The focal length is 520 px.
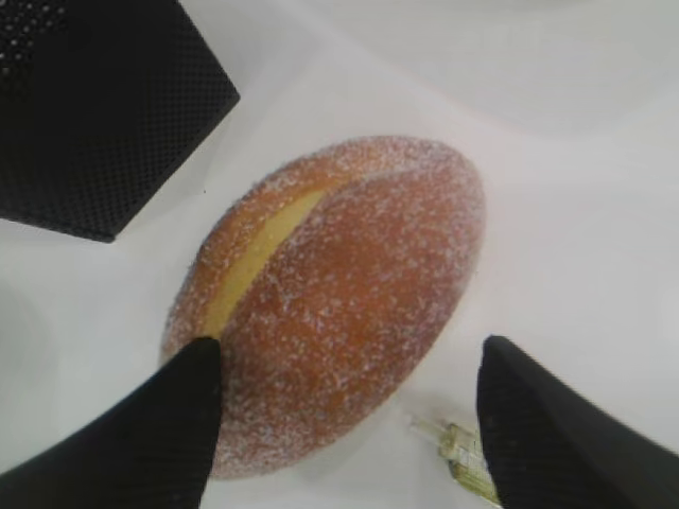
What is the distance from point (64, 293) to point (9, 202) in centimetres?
6.1

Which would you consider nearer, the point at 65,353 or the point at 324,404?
the point at 324,404

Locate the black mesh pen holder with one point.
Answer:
(96, 107)

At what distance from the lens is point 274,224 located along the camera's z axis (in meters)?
0.121

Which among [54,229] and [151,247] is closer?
[54,229]

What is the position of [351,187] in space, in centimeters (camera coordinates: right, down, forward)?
(0.3, -1.2, 12.5)

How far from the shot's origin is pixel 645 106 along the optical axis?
17.9cm

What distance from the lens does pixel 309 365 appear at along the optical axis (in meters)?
0.112

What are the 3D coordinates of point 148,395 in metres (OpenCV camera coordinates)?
(-0.033, 0.027, 0.091)

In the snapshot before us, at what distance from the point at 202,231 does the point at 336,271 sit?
85 millimetres

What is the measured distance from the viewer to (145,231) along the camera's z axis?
18.5 centimetres

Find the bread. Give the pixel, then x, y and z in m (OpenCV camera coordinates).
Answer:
(341, 309), at (0.000, 0.016, 0.113)

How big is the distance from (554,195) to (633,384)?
6.5cm

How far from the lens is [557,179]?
0.580 feet

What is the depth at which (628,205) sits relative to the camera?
0.571ft

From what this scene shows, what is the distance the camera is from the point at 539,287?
172 mm

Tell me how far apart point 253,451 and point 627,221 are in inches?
5.41

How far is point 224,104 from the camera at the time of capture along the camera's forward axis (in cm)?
18.2

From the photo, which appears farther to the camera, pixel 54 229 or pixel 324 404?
pixel 54 229
